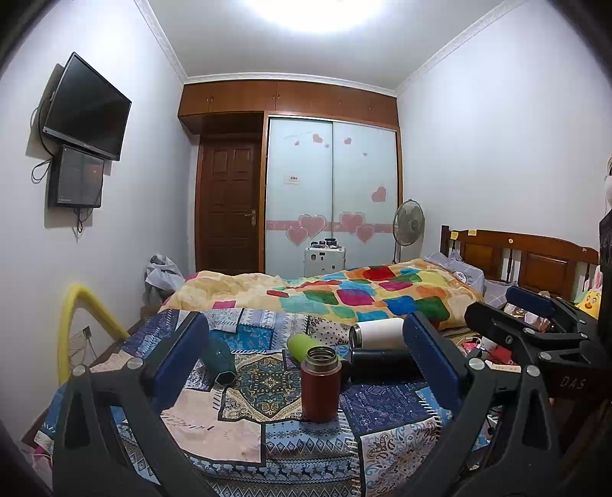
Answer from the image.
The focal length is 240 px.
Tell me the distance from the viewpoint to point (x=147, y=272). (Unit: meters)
1.615
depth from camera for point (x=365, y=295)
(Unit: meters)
1.052
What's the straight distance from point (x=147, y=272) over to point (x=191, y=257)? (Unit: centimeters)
120.3
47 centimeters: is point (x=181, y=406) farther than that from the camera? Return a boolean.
false
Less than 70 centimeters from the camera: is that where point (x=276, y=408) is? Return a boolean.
true
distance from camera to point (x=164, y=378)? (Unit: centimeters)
6.4
